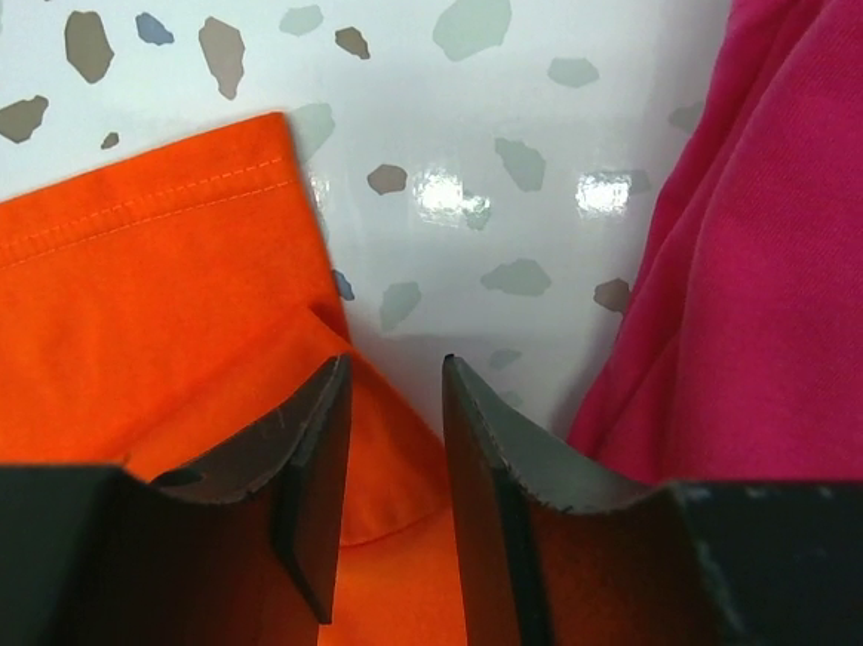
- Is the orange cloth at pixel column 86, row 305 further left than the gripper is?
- yep
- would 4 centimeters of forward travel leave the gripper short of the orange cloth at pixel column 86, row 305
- nope
